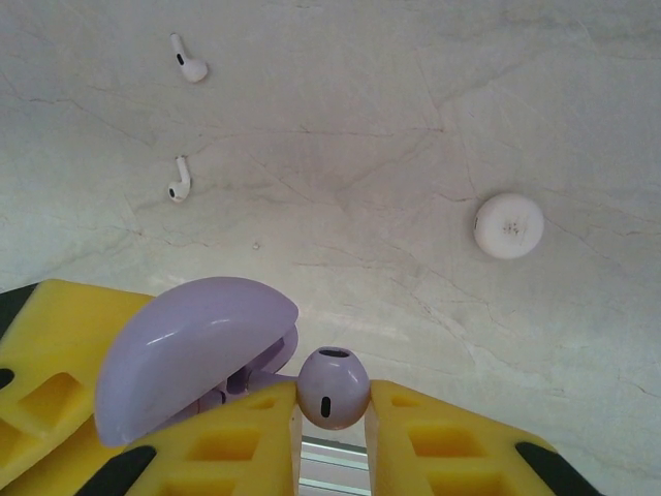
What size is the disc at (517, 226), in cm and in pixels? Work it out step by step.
Physical span ≈ 4.8 cm
Opposite edges: (474, 226), (543, 226)
Apparent span = 543 - 474 = 69 px
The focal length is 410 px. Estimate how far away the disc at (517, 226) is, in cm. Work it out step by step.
Distance from the camera = focal length × physical span / apparent span = 410 × 4.8 / 69 = 28.5 cm
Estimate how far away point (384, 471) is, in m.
0.065
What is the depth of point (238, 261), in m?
0.315
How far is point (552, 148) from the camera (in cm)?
29.5
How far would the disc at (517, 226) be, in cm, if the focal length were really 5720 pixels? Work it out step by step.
Distance from the camera = focal length × physical span / apparent span = 5720 × 4.8 / 69 = 397.9 cm
